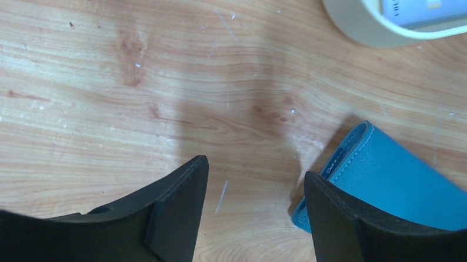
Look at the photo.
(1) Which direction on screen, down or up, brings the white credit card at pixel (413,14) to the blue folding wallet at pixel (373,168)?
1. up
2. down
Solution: 2.
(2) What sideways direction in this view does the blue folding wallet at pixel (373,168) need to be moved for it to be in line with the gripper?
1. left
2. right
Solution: 1.
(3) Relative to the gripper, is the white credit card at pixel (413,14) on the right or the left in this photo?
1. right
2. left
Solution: 1.
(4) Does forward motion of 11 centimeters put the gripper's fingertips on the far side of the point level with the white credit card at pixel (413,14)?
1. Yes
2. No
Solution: 1.
